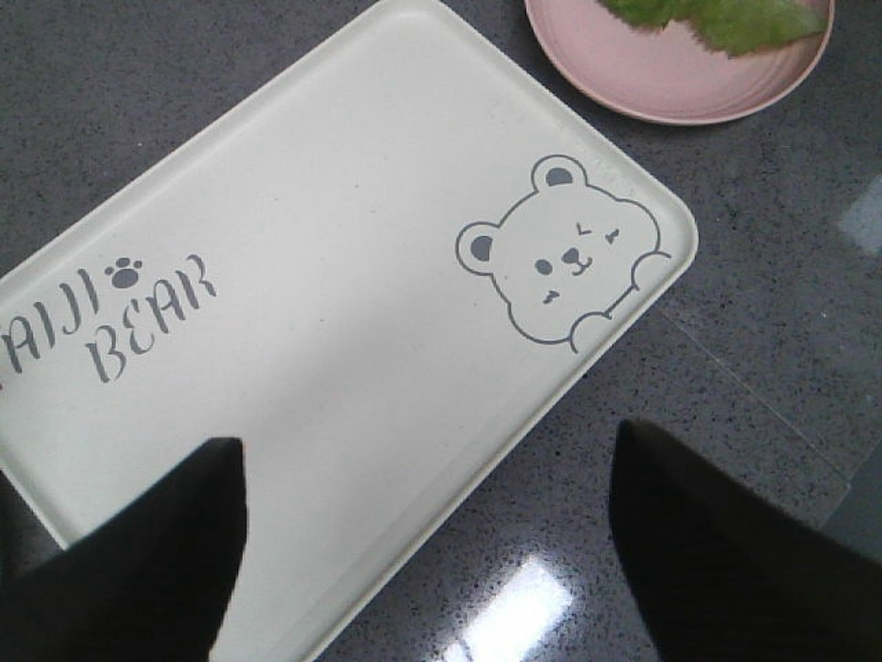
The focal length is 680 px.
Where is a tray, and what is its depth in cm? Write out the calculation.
Location: (375, 269)
Opposite edges: (121, 507), (530, 79)
Size in the image = √((530 − 121)² + (507 − 79)²) = 592 px
Real size ≈ 34.9 cm
Depth = focal length × real size ÷ size in the image = 680 × 34.9 ÷ 592 = 40.1 cm
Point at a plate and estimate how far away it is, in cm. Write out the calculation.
Location: (659, 76)
Opposite edges: (553, 62), (816, 62)
Size in the image = 816 − 553 = 263 px
Real size ≈ 16.8 cm
Depth = focal length × real size ÷ size in the image = 680 × 16.8 ÷ 263 = 43.4 cm
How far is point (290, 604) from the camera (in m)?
0.342
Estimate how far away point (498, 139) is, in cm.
44.0
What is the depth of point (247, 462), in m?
0.367
